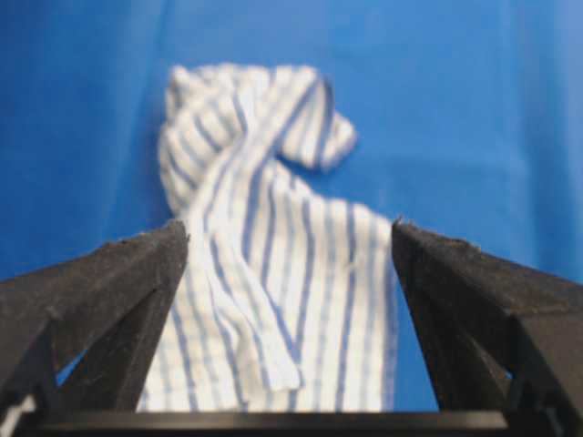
**Question:** Tell me how much more distant the surface at x=413, y=61 is than the surface at x=562, y=309. Tell me briefly.
**Answer:** Looks like 33.3 cm.

**Question:** Find the towel and give the pixel.
**Answer:** x=264, y=246

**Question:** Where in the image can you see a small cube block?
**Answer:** I can't tell, because I don't see any small cube block.

